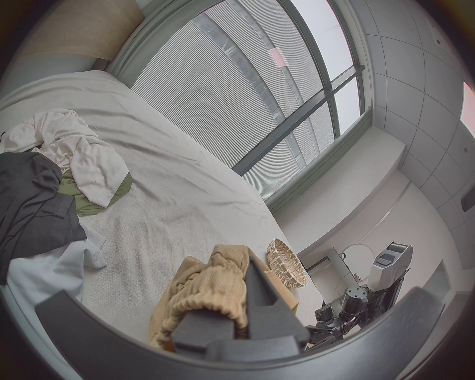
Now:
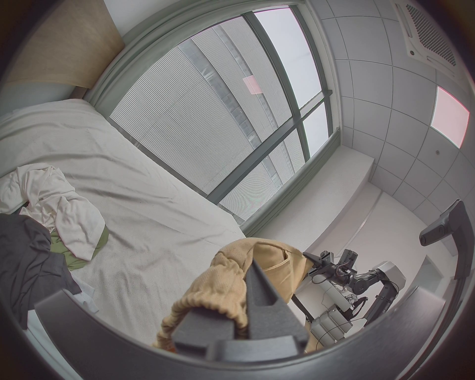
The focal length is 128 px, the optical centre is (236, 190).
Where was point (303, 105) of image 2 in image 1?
[335, 77]
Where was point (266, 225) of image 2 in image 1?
[289, 202]
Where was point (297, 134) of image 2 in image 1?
[327, 108]
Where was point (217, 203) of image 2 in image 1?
[241, 176]
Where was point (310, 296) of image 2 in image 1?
[325, 280]
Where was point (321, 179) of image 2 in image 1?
[350, 159]
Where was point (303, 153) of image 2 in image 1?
[333, 129]
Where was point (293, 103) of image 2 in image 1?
[323, 74]
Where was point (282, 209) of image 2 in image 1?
[308, 187]
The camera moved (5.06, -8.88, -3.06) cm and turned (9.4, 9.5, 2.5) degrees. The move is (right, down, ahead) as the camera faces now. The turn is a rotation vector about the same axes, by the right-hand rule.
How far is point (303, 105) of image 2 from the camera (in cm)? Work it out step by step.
Match in image 1: (335, 77)
Lens distortion: too large to triangulate
Depth by eye ≈ 152.7 cm
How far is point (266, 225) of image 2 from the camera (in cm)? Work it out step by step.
Match in image 1: (289, 202)
Lens distortion: small
Without the rotation = (289, 202) rotated by (-9.4, -9.5, -2.5) degrees = (267, 221)
Parallax in y = 221 − 225 = -4 px, too small to triangulate
Depth by eye ≈ 209.8 cm
